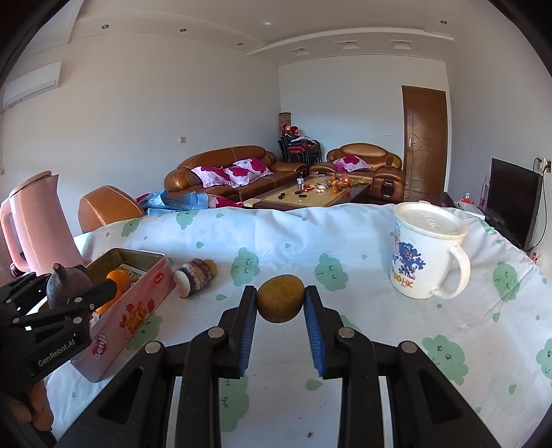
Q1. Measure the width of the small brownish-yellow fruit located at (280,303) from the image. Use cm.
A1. 2.6

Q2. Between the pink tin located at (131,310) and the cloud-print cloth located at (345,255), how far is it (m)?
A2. 0.295

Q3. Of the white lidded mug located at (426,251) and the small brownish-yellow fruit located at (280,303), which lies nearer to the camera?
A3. small brownish-yellow fruit

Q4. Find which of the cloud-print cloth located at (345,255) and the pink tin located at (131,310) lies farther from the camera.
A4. cloud-print cloth

